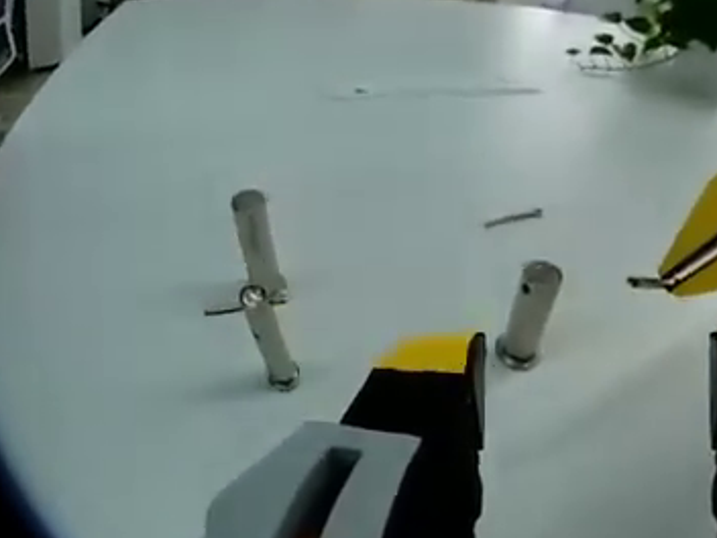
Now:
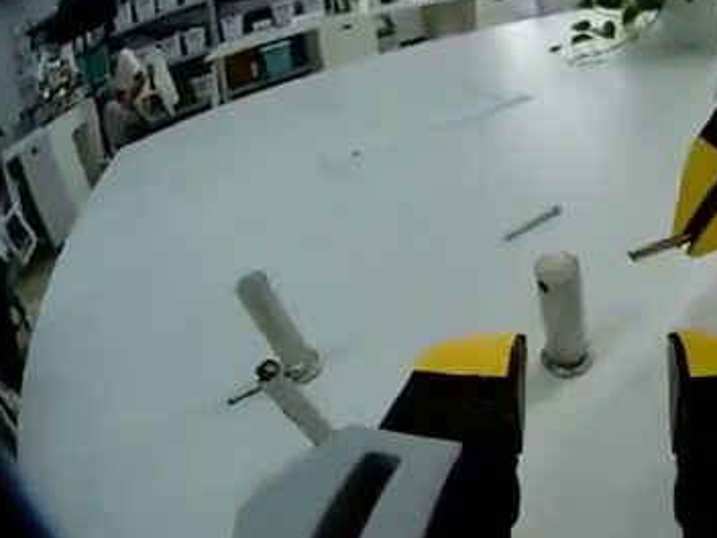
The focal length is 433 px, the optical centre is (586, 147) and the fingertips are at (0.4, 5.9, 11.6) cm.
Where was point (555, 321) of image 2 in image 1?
[521, 320]
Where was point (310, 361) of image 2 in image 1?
[278, 286]
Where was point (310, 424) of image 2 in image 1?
[270, 347]
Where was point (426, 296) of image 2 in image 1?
[402, 258]
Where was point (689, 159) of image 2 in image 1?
[703, 195]
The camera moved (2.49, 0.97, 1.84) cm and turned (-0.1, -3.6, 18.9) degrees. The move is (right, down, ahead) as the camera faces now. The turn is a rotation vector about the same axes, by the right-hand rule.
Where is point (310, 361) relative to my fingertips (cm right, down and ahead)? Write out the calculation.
Same point in image 1: (278, 286)
Lens distortion: too large to triangulate
Depth ≈ 17.9 cm
Right of the camera ≈ -15.1 cm
Down from the camera ≈ 11.7 cm
From the fingertips = (right, down, depth) - fingertips = (-15.1, 11.7, 17.9) - (0.4, 5.9, 11.6) = (-15.5, 5.8, 6.3) cm
Would closing now pinch that exact spot? no
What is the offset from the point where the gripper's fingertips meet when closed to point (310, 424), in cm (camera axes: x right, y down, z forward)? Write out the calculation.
Same point in image 1: (270, 347)
Lens distortion: too large to triangulate
Depth ≈ 12.4 cm
Right of the camera ≈ -11.5 cm
Down from the camera ≈ 11.5 cm
From the fingertips = (right, down, depth) - fingertips = (-11.5, 11.5, 12.4) - (0.4, 5.9, 11.6) = (-11.9, 5.6, 0.8) cm
Would closing now pinch that exact spot? no
